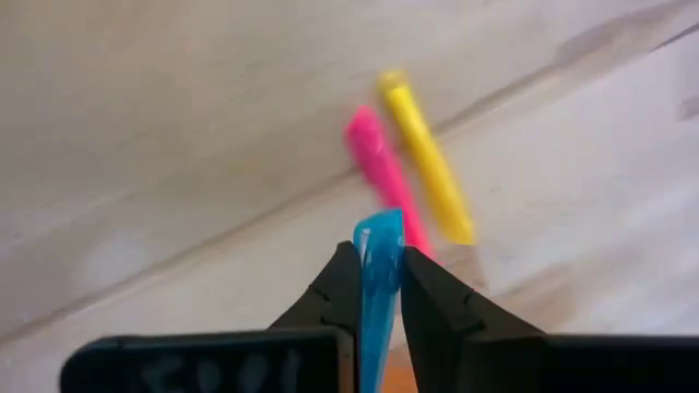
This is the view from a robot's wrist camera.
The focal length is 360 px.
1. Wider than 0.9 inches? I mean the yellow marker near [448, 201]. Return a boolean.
false
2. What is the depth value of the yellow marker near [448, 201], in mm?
Roughly 164 millimeters from the viewpoint.
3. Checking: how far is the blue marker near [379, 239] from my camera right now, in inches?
Depth: 4.2 inches.
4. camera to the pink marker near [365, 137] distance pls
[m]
Approximately 0.149 meters.
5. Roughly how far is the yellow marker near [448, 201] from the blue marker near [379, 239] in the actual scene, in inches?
2.7 inches
